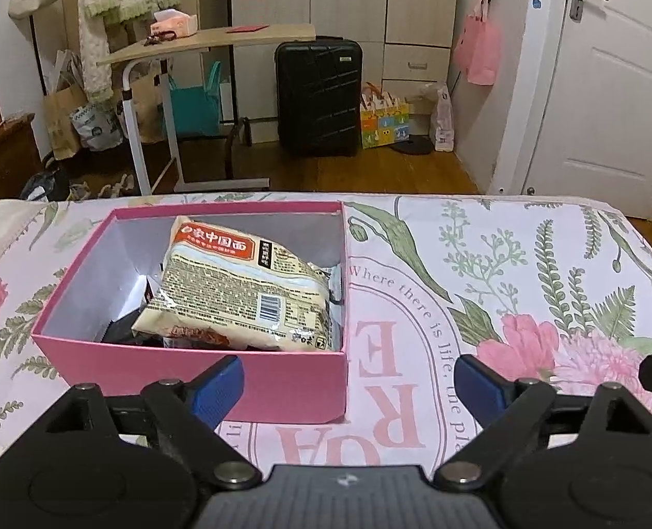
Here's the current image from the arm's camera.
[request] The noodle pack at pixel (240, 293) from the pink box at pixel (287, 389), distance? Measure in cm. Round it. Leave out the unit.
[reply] 8
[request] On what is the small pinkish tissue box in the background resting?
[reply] On the small wooden-topped desk.
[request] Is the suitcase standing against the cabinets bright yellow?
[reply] No, the suitcase standing against the cabinets is black.
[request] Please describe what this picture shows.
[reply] The picture shows a room in which a black gripper with blue pads faces an open pink box holding a printed food packet on a floral-patterned cloth, with a small desk, a suitcase, bags and a white door in the background.
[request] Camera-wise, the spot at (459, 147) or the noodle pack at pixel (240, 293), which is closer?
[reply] noodle pack at pixel (240, 293)
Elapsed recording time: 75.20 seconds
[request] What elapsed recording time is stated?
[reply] The stated elapsed recording time is 75.20 seconds.
